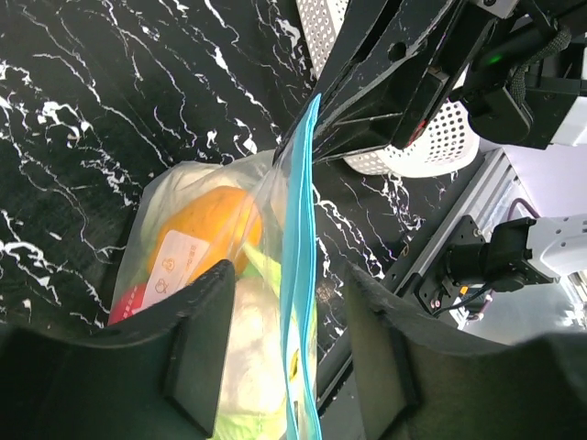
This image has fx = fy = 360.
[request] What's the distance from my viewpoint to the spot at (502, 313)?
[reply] 64.3 cm
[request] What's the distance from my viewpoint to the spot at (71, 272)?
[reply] 31.4 cm
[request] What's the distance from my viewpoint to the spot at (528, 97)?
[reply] 25.0 cm
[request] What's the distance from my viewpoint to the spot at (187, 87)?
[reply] 39.9 cm
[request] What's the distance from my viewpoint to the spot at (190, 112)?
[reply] 39.6 cm
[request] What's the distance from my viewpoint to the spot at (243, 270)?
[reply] 21.9 cm
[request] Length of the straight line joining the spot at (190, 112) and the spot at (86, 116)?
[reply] 10.3 cm
